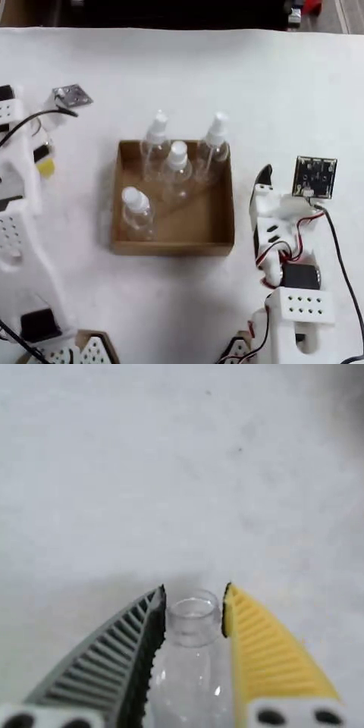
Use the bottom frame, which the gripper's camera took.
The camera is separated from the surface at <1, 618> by 14.7 centimeters.
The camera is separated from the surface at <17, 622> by 14.7 centimeters.
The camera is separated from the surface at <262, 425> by 11.5 centimeters.
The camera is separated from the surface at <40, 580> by 13.9 centimeters.
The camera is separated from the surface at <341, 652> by 15.0 centimeters.
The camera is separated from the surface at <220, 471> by 12.1 centimeters.
